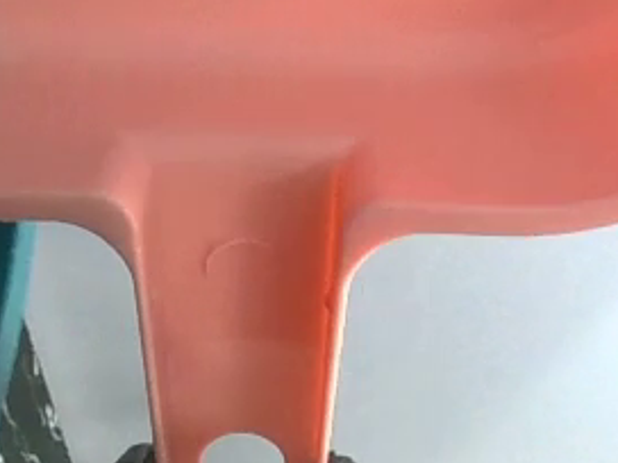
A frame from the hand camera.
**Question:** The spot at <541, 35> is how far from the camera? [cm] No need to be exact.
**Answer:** Roughly 12 centimeters.

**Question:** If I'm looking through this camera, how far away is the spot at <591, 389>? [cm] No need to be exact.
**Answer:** I'd estimate 75 centimeters.

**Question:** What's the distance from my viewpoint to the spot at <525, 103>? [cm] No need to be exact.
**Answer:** 12 centimeters from the camera.

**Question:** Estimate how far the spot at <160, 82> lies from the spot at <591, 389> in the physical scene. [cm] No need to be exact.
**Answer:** They're about 70 centimeters apart.

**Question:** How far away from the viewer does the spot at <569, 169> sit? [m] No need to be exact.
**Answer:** Its depth is about 0.11 meters.

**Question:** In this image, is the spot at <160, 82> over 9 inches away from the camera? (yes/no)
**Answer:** no

